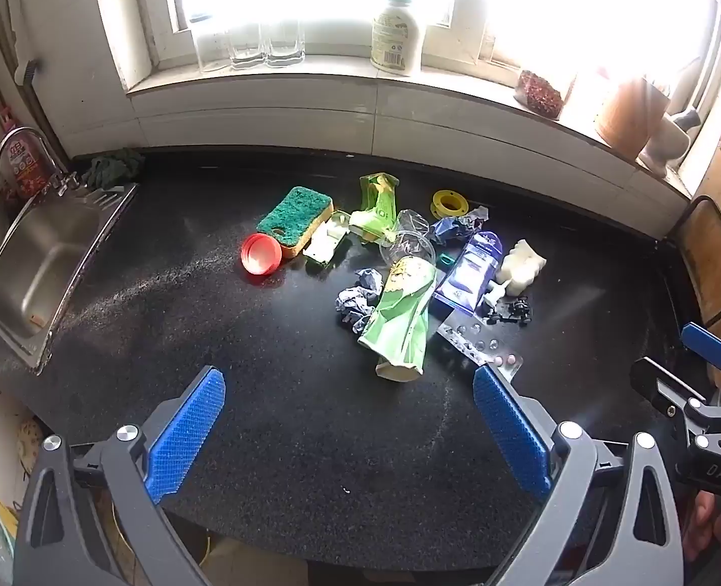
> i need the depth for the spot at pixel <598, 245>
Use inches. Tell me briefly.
The spot at pixel <598, 245> has a depth from the camera of 17.8 inches.
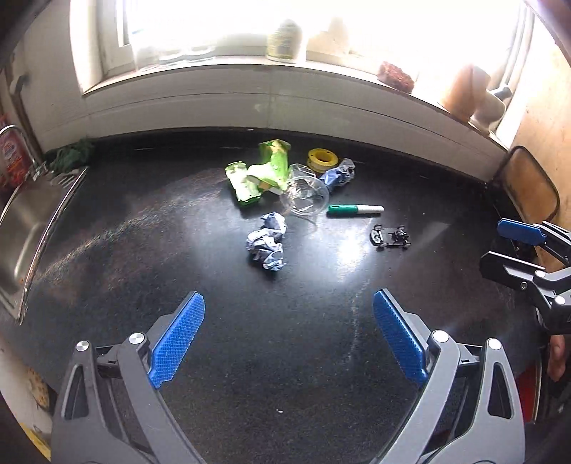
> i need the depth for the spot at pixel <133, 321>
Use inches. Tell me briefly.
The spot at pixel <133, 321> has a depth from the camera of 8.1 inches.
